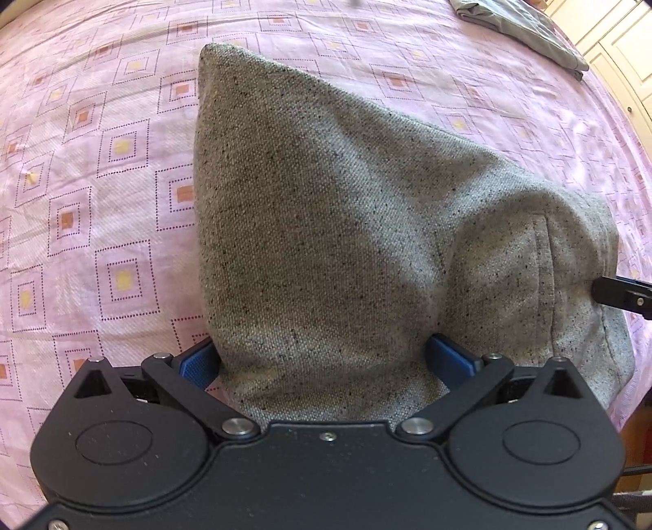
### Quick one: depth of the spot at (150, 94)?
It's 6.3 in away.

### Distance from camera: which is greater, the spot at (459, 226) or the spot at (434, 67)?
The spot at (434, 67) lies farther out.

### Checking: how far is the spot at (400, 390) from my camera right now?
Close to 4.8 in.

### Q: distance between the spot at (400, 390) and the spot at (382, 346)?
Approximately 1.0 in.

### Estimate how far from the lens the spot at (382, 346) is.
Depth: 4.5 in.

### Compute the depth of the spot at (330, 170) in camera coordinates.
Roughly 4.0 in.

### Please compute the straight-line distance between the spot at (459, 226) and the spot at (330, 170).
About 2.4 in.

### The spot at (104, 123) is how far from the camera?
Estimated at 5.9 in.

